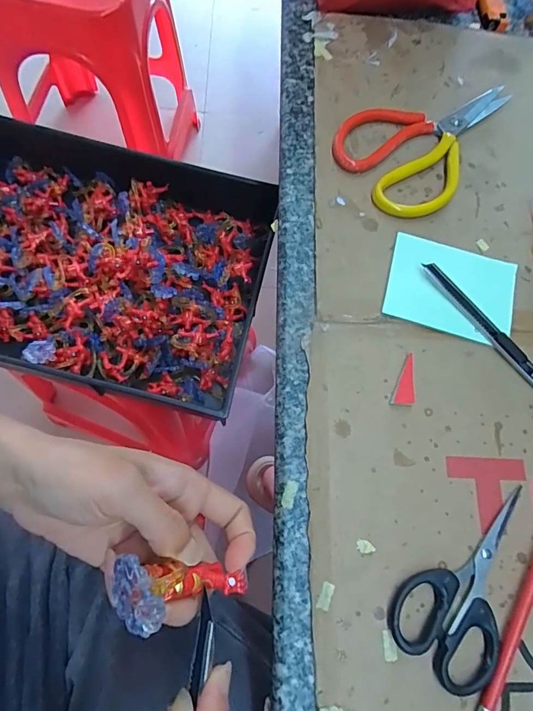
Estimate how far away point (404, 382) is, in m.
0.301
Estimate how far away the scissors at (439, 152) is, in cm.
37.3
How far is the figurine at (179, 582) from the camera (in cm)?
18.9
